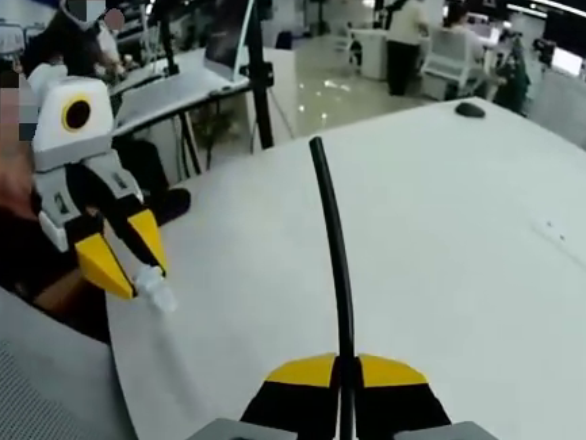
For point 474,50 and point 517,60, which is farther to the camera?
point 474,50

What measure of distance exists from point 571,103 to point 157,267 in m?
1.131

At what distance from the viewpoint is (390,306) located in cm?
27.7

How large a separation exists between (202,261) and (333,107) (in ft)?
9.435

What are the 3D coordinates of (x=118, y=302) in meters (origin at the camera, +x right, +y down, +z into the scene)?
(-0.229, 0.104, 0.310)

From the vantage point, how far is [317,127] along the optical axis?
8.157ft

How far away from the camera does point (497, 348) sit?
213 millimetres

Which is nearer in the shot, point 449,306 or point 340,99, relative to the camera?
point 449,306

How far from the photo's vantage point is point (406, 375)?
0.254ft

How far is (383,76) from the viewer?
3347 mm

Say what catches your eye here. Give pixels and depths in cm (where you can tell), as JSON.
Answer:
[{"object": "gland", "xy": [157, 291], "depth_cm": 15.1}, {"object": "thin black cable", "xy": [332, 232]}]

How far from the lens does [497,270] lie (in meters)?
0.287

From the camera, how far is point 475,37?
1.778 meters

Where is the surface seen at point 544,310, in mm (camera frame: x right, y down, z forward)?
(290, 112, 227)

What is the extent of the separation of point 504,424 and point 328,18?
5948 mm

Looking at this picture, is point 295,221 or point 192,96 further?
point 192,96

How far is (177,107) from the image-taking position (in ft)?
1.430

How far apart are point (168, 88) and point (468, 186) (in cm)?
63.9
